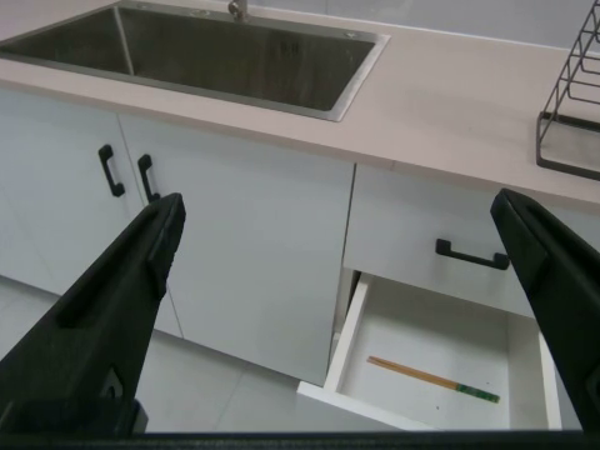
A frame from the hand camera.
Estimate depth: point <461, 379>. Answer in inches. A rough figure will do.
About 29in

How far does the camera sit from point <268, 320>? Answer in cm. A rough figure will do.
About 86cm

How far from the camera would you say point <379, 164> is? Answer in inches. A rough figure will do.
About 21in

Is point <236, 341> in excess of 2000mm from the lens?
No

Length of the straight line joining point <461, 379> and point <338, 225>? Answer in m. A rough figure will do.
About 0.38m

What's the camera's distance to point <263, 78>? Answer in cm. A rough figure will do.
About 99cm

